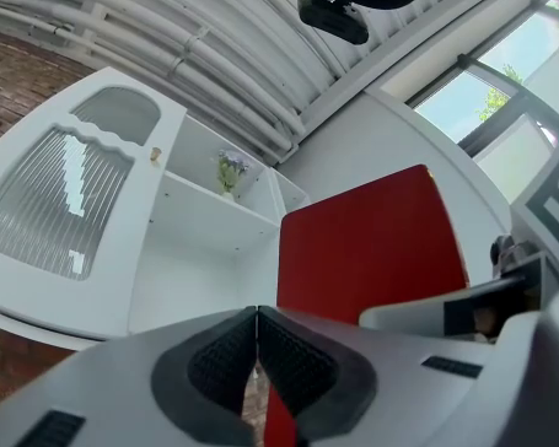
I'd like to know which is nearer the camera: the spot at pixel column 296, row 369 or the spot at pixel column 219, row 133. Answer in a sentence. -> The spot at pixel column 296, row 369 is closest.
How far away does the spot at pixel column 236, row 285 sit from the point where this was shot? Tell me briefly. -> About 63.2 centimeters from the camera.
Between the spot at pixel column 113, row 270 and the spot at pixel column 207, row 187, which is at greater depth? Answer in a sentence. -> The spot at pixel column 207, row 187 is deeper.
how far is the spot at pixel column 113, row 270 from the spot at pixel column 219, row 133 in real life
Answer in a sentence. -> I get 132.2 centimeters.
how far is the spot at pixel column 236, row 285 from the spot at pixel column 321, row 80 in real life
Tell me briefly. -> 167.1 centimeters or so.
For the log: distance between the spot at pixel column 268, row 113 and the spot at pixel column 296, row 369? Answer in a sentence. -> They're about 164.0 centimeters apart.
